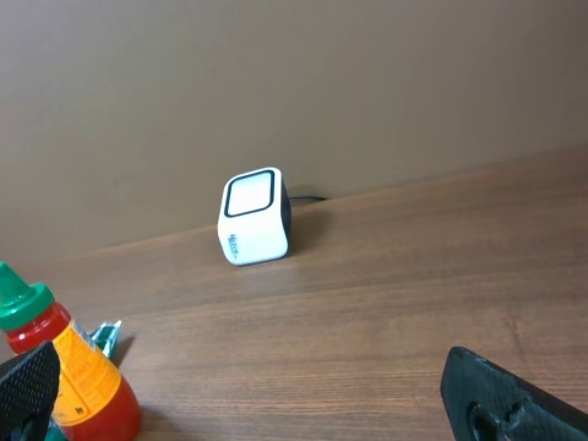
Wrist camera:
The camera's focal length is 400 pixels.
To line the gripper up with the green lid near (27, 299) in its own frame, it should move 16.2 centimeters to the left and 10.0 centimeters down.
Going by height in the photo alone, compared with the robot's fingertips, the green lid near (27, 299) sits higher.
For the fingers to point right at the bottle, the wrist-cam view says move down.
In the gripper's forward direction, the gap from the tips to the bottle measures 14.7 centimeters.
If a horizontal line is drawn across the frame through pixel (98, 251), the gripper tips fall below it.
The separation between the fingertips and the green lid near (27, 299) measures 25.0 centimeters.
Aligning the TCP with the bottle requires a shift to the left.
